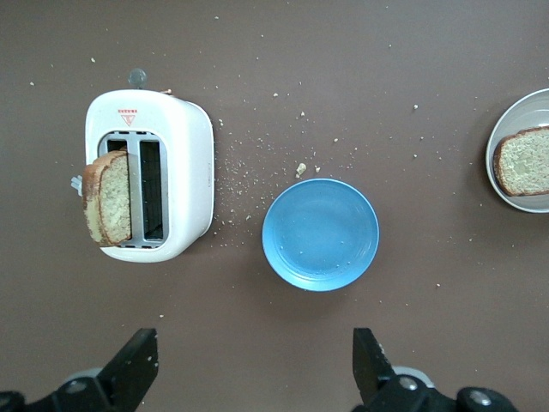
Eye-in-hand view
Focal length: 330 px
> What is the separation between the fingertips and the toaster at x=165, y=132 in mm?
312 millimetres.
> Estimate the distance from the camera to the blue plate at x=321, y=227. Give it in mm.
Estimated at 581 millimetres.
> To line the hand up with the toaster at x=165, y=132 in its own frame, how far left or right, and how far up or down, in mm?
You'd move 127 millimetres left and 134 millimetres up.
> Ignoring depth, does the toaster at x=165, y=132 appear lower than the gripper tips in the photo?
No.
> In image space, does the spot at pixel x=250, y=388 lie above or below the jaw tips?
In the shot, the spot at pixel x=250, y=388 is below the jaw tips.
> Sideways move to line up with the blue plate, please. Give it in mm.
86 millimetres right.
